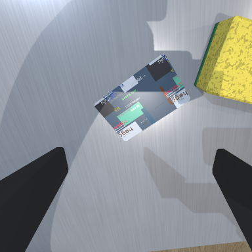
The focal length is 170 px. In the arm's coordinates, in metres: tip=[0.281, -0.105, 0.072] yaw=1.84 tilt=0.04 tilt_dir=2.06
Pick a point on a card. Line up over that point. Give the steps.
Card: pixel (143, 99)
Spot straight below the gripper: (138, 111)
Offset right in the picture ≈ 0.006 m
Offset up in the picture ≈ 0.013 m
Picture right, in the arm's axes = (cos(yaw), sin(yaw)) = (cos(1.84), sin(1.84)) = (-0.266, 0.964)
Picture up, in the arm's axes = (-sin(yaw), cos(yaw)) = (-0.964, -0.266)
Move = offset right × picture right + offset up × picture up = 0.006 × (-0.266, 0.964) + 0.013 × (-0.964, -0.266) = (-0.014, 0.002) m
Goal = tip + move = (0.281, -0.105) + (-0.014, 0.002) = (0.267, -0.103) m
Distance to move = √((-0.014)² + 0.002²) = 0.014 m
Already lined up (within 0.02 m)? 0.014 < 0.02, so yes
